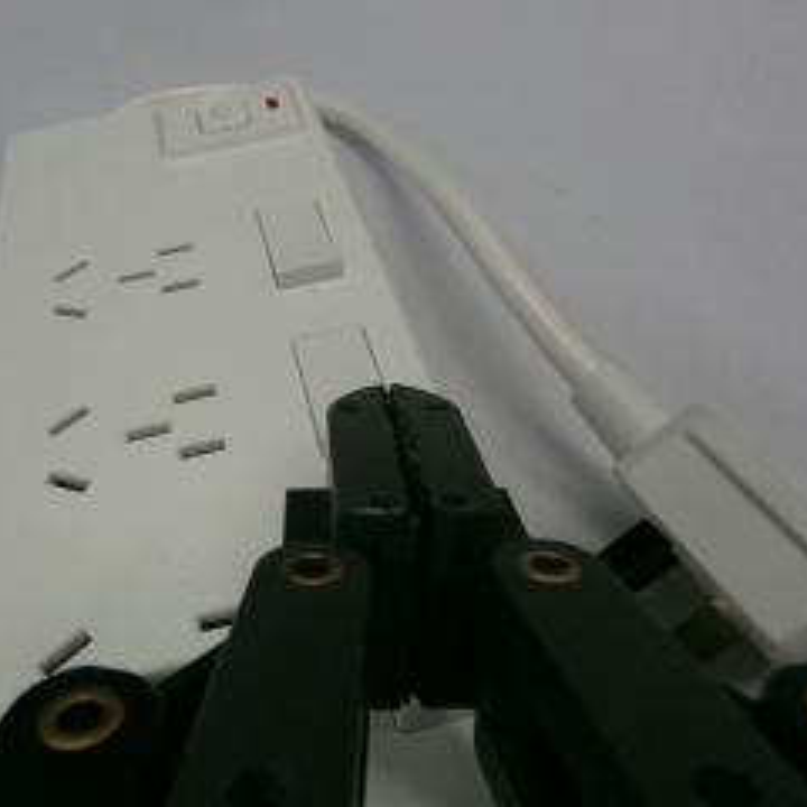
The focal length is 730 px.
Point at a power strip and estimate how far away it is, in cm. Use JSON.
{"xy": [193, 314], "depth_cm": 14.3}
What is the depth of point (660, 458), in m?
0.102
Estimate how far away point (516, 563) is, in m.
0.071
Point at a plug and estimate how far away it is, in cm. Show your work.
Pixel: (798, 586)
Edges: (677, 552), (768, 462)
Apparent size = sqrt((768 - 677)**2 + (552 - 462)**2) = 128 px
True size ~ 1.7 cm
Distance = focal length * true size / apparent size = 730 * 1.7 / 128 = 9.7 cm
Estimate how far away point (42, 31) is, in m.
0.305
